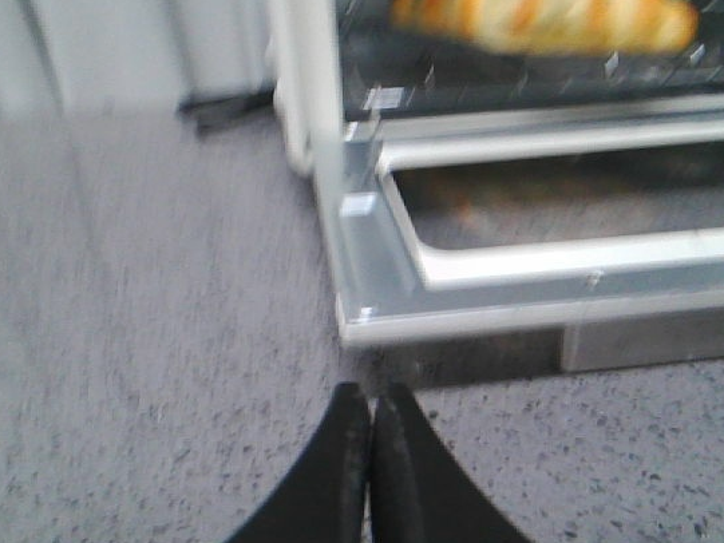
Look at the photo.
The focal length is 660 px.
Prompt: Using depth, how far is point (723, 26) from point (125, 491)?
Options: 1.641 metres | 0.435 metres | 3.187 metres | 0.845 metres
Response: 0.435 metres

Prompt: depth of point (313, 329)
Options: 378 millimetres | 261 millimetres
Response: 261 millimetres

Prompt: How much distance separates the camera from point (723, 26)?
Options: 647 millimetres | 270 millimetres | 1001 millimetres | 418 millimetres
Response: 418 millimetres

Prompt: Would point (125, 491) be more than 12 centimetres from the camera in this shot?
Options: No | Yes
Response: Yes

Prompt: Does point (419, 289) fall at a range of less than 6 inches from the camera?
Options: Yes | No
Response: No

